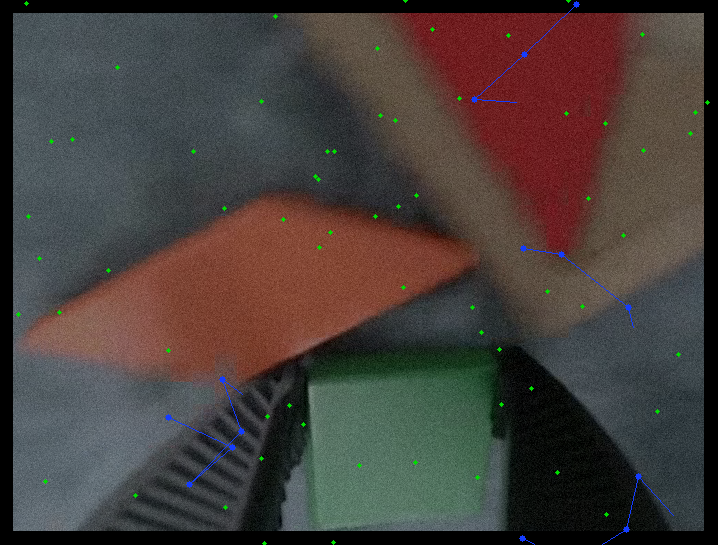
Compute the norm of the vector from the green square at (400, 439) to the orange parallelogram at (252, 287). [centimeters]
4.1
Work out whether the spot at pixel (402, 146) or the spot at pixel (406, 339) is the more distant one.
spot at pixel (406, 339)
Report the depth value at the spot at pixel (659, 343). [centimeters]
12.0
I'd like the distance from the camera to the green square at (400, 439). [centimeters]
11.7
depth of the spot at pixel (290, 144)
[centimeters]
10.1
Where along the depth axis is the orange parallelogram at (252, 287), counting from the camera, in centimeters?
10.3
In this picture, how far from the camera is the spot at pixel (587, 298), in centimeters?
10.5
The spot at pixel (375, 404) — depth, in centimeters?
11.3
